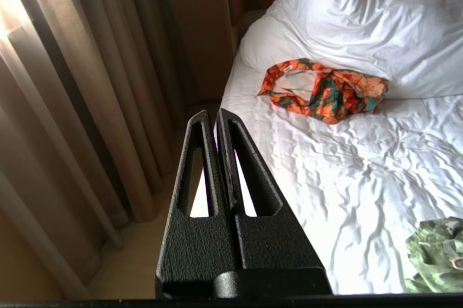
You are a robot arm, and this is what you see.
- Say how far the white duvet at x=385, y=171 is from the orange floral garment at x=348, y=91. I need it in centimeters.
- 31.8cm
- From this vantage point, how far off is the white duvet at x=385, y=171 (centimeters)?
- 85.9cm
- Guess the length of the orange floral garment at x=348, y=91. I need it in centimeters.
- 43.3cm
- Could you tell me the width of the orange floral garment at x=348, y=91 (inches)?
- 7.4in
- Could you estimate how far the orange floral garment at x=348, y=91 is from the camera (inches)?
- 41.7in
